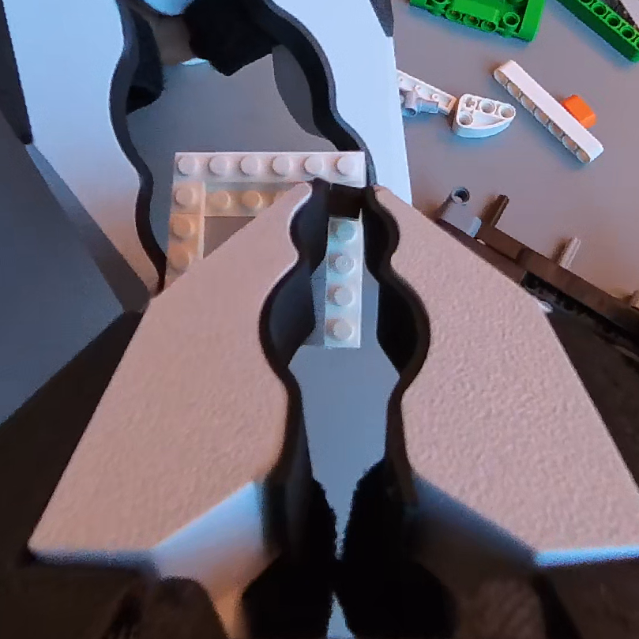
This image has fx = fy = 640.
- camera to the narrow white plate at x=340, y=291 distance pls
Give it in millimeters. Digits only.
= 152
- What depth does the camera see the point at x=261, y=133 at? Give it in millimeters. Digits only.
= 251
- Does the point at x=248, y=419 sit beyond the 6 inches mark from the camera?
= No
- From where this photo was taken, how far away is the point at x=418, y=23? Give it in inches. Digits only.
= 10.4
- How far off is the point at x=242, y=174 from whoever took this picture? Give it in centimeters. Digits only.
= 15.7
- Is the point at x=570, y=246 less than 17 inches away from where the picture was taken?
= Yes
